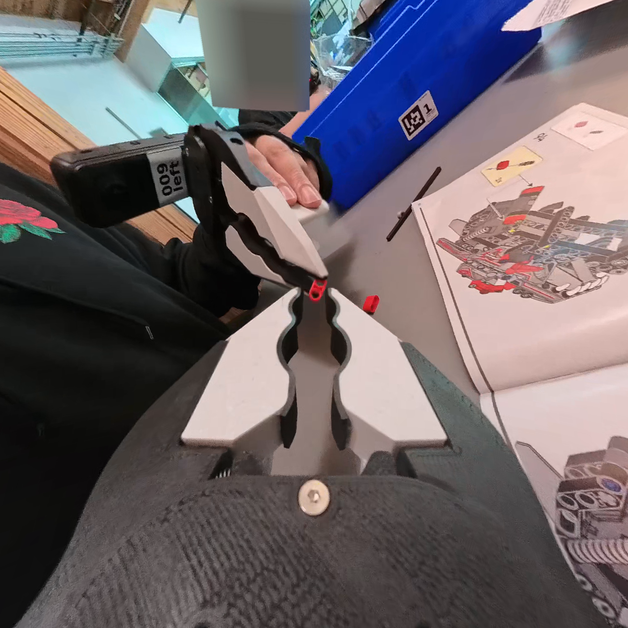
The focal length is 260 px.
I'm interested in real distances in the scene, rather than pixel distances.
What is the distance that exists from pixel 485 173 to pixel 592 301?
0.154 meters

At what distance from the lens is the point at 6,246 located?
20.4 centimetres

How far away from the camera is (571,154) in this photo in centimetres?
17.0

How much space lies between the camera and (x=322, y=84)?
651 mm

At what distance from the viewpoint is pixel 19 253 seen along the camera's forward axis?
0.207 m

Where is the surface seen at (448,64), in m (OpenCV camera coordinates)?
(0.144, -0.267, 0.282)

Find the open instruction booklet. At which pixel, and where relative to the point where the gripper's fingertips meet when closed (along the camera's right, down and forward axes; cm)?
(510, 305), offset (10.0, 1.0, -1.8)

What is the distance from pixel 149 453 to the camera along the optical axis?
6.0 cm

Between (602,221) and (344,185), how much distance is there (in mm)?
272

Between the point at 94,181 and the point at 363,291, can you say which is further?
the point at 363,291

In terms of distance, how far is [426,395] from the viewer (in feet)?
0.244

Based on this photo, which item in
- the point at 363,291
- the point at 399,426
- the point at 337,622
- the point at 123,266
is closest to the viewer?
the point at 337,622

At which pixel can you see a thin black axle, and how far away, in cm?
(413, 203), 25.3 cm

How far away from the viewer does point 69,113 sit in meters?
2.994

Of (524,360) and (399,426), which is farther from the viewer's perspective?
(524,360)

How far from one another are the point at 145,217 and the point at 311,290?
0.763 m

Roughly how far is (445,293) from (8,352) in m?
0.288

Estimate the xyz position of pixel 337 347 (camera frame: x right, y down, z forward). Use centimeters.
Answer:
(0.9, 1.4, 10.7)

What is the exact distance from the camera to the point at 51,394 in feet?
0.581

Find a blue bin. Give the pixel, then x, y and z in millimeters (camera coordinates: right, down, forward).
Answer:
(425, 85), at (123, -253, 291)
